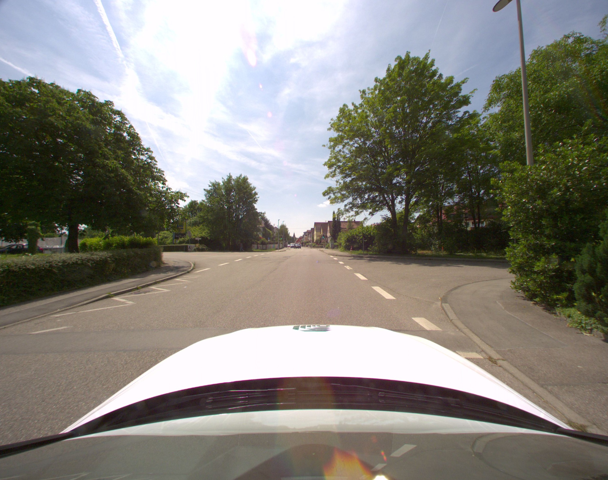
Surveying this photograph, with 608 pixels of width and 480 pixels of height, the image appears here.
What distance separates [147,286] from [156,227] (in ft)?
25.8

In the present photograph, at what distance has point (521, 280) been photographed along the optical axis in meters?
4.59

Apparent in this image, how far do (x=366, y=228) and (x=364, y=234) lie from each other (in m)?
0.81

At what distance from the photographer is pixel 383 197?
2250 cm

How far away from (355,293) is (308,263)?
28.8ft

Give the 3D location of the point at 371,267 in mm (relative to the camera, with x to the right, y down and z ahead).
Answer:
(3514, 1587, 12658)

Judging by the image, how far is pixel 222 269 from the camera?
12722 mm

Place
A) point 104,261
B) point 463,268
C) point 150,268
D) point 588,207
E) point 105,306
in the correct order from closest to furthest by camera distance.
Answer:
point 588,207 < point 105,306 < point 104,261 < point 463,268 < point 150,268

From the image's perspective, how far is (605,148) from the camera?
440cm

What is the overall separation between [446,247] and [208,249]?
36474 millimetres

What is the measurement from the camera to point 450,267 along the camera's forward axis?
1203cm

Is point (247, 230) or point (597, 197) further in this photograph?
point (247, 230)

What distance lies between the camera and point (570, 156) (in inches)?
175

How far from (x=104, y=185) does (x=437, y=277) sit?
49.5ft

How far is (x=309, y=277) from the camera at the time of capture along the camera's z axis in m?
9.18

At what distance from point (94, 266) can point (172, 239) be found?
58.0 metres

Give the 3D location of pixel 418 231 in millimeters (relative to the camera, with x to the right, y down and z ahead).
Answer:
(11771, -730, 24336)

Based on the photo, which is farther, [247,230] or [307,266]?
[247,230]

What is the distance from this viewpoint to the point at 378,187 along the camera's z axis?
21295 millimetres

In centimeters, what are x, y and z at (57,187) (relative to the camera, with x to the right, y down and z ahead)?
(-1143, -231, 1038)

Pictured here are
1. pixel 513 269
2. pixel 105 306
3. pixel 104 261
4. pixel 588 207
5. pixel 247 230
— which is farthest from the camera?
pixel 247 230

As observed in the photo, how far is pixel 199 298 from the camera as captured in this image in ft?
20.4

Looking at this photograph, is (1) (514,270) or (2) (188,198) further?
(2) (188,198)
